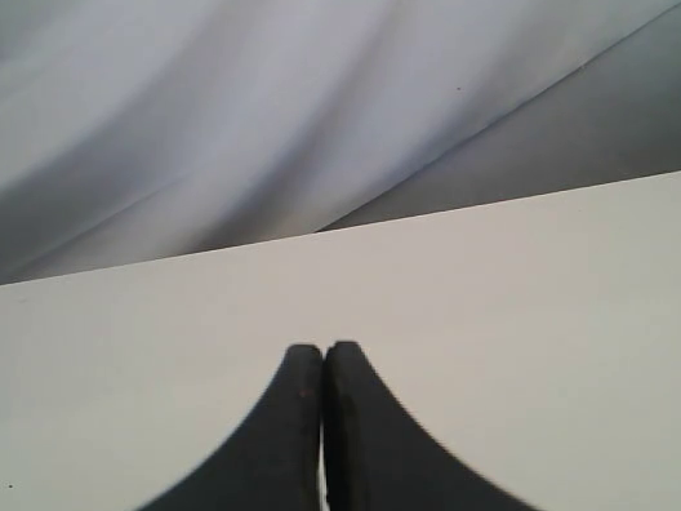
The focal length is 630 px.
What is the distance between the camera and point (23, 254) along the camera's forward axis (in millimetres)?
983

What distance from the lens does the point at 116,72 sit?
0.878m

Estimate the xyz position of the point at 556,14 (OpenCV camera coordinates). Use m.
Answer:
(0.300, -0.335, 0.897)

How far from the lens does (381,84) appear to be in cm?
91.8

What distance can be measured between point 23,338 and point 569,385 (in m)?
0.504

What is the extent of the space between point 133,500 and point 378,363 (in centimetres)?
19.1

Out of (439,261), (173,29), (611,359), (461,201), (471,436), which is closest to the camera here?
(471,436)

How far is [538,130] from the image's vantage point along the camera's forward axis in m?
0.970

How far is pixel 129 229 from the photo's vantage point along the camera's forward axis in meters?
0.997

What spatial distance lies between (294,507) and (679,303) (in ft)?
1.584

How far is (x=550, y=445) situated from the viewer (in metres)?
0.378

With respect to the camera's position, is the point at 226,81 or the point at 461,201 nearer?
the point at 226,81

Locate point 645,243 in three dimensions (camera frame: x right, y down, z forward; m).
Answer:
(0.263, -0.011, 0.564)

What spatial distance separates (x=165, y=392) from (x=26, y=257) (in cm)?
61.9

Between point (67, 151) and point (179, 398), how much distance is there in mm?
563

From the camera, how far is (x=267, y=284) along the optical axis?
630 millimetres

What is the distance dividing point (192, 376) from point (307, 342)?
9.6 cm

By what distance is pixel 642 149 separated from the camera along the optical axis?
0.989 metres

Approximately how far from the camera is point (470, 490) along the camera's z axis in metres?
0.069

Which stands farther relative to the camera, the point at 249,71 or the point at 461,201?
the point at 461,201

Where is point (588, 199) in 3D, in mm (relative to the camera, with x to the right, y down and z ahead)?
(255, -58, 665)

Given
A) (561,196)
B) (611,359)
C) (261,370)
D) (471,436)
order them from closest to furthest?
(471,436) < (611,359) < (261,370) < (561,196)
